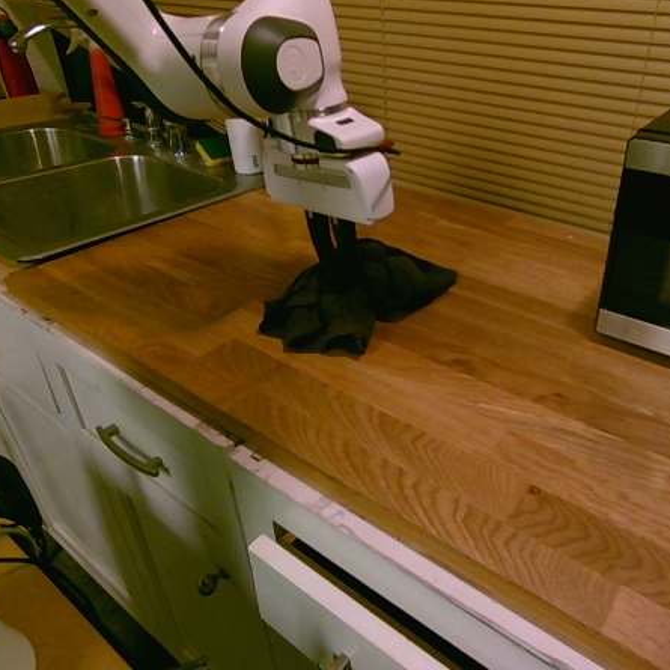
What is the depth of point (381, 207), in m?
0.64
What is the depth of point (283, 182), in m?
0.73
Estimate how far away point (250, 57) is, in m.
0.52
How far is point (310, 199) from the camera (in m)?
0.70
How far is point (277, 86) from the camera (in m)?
0.54
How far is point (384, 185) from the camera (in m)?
0.64
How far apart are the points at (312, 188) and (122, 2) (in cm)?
25.5
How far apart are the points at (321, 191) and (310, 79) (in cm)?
14.4
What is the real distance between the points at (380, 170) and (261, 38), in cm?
17.6
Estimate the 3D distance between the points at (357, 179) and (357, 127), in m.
0.06
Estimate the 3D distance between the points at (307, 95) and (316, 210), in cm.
15.5
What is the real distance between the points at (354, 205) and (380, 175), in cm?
4.5
